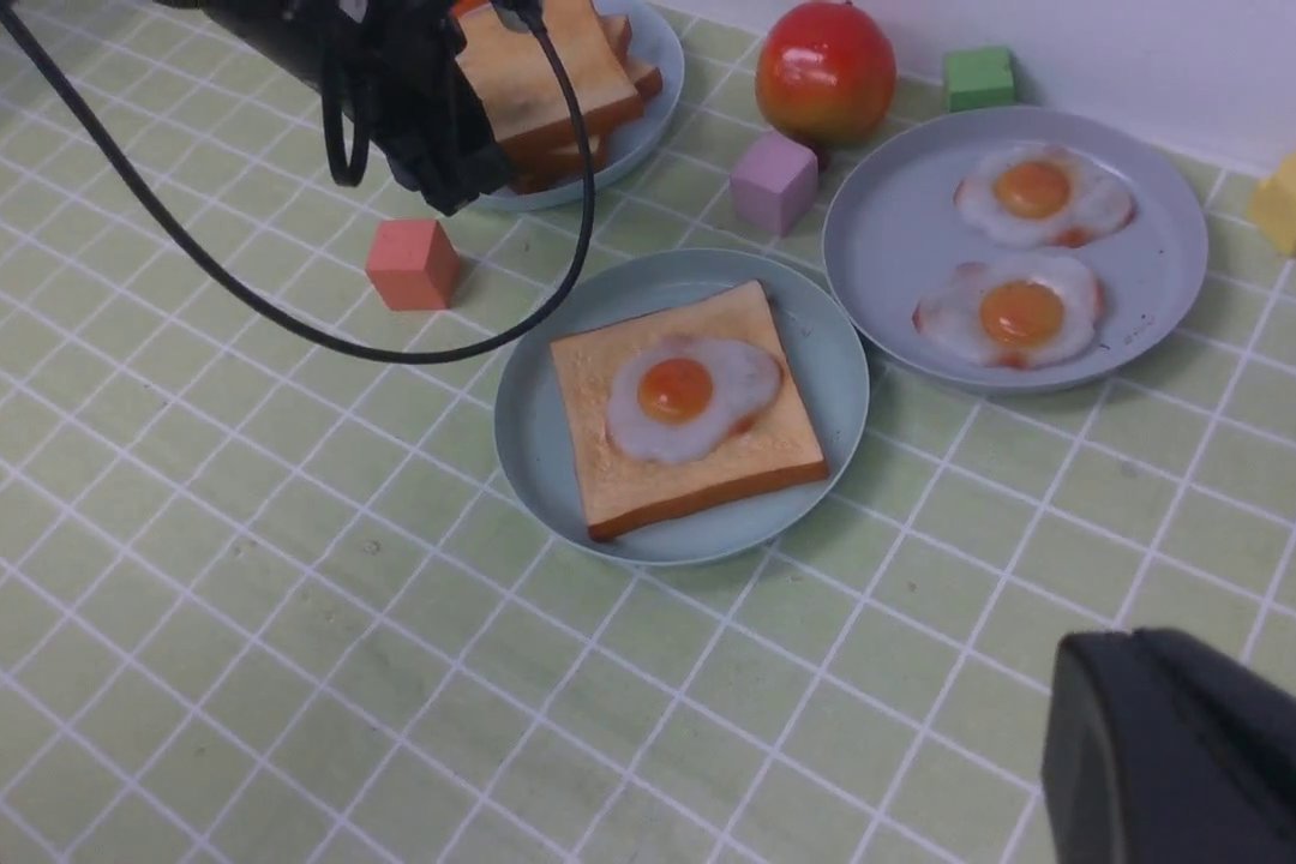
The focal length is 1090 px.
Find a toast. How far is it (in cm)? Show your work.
Position in the image: (636, 493)
Endpoints: (571, 441), (792, 379)
Size in pixels = sqrt((792 - 571)^2 + (441 - 379)^2) = 230 px
Real size: about 11.3 cm
Distance from the camera = focal length * real size / size in pixels = 1090 * 11.3 / 230 = 53.6 cm
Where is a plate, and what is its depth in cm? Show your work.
Position in the image: (663, 280)
Endpoints: (552, 531), (814, 284)
Size in pixels = sqrt((814 - 552)^2 + (531 - 284)^2) = 360 px
Real size: about 18.8 cm
Distance from the camera = focal length * real size / size in pixels = 1090 * 18.8 / 360 = 56.9 cm
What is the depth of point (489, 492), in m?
0.558
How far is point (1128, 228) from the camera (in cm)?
56.8
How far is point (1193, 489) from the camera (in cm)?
49.0
